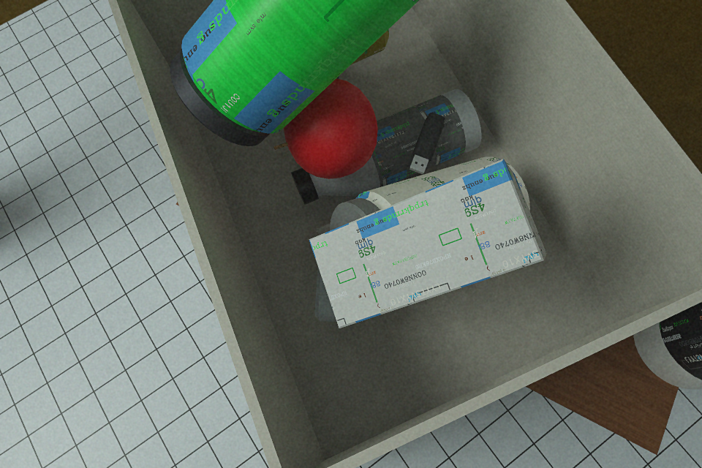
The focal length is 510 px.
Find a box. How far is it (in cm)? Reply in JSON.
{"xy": [428, 245], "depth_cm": 22.5}
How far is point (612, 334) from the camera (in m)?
0.241
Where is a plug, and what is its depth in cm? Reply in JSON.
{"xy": [427, 142], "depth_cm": 40.3}
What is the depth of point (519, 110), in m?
0.407
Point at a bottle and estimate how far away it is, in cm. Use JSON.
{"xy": [401, 148], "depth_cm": 41.3}
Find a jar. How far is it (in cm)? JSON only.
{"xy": [271, 58], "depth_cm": 27.8}
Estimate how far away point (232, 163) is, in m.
0.474
